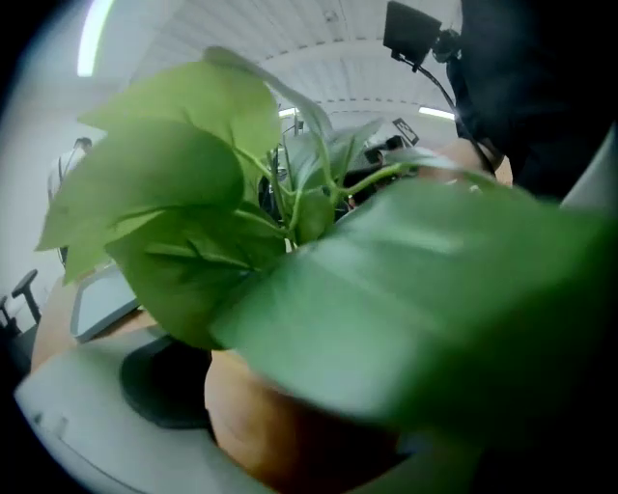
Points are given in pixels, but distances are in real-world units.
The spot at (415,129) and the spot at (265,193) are 3.59 meters apart.
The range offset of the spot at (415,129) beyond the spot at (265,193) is 1.17 meters.
